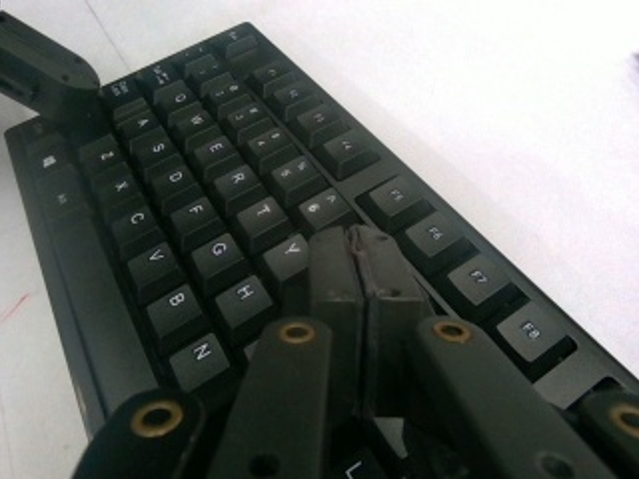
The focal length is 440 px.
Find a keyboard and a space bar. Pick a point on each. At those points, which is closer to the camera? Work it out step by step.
Keyboard: pixel (180, 198), depth ≈ 15.4 cm
Space bar: pixel (122, 374), depth ≈ 12.1 cm
Compare the depths: 12.1 < 15.4
Closer to the camera: space bar
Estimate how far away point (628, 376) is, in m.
0.11
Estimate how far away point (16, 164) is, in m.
0.18
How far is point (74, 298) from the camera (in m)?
0.14
